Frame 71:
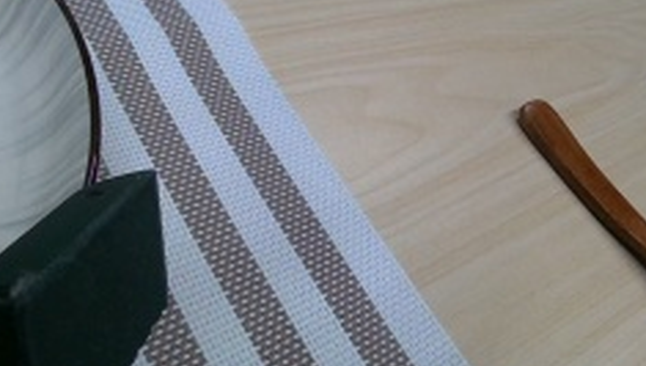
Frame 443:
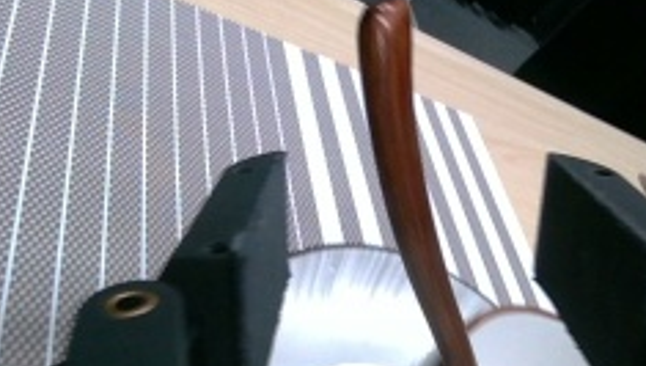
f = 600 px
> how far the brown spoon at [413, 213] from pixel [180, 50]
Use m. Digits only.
0.192
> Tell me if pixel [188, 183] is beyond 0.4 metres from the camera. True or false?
false
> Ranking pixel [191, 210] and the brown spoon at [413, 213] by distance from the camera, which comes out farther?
pixel [191, 210]
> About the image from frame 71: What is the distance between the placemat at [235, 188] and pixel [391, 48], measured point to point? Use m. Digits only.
0.093
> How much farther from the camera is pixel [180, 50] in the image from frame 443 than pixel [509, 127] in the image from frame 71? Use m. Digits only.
0.056
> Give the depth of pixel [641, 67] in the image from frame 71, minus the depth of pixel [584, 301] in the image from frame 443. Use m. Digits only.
0.190
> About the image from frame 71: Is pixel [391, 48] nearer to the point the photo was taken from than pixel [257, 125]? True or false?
false
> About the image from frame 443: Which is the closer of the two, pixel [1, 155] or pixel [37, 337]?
pixel [37, 337]
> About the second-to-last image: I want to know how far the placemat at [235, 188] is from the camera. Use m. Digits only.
0.170
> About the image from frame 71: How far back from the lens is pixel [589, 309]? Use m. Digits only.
0.184
